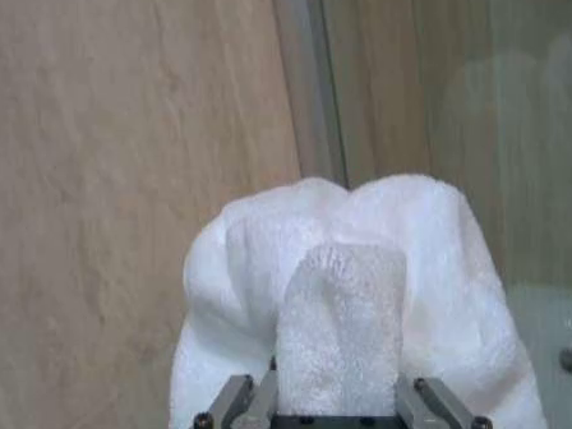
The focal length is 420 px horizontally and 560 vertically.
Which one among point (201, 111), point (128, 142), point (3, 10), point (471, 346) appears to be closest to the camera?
point (471, 346)

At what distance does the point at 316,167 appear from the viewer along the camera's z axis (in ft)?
1.574

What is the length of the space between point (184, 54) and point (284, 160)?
0.139 metres

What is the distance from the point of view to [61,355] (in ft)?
0.954

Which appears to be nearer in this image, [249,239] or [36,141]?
[249,239]

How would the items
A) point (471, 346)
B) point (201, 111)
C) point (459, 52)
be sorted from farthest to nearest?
point (459, 52), point (201, 111), point (471, 346)

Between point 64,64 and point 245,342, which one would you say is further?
point 64,64

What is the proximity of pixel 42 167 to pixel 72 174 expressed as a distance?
0.060ft

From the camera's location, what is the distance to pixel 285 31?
1.491ft

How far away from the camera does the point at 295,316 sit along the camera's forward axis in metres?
0.168

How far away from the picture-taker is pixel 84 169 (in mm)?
303

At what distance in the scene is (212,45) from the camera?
38.7 cm

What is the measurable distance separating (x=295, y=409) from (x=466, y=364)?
0.089 metres

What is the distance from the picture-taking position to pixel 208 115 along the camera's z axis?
38.3 centimetres

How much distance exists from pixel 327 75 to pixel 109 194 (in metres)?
0.257

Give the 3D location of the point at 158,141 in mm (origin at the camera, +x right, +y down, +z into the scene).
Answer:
(-104, -45, 346)

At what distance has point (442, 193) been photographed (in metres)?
0.224

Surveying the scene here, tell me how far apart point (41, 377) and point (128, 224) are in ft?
0.320

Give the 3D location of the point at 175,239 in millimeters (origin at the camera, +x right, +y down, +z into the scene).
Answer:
(-94, 16, 358)

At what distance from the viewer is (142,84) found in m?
0.336

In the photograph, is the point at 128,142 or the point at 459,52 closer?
the point at 128,142

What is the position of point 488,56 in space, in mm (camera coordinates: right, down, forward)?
(299, -175, 602)

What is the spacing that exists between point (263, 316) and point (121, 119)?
7.48 inches
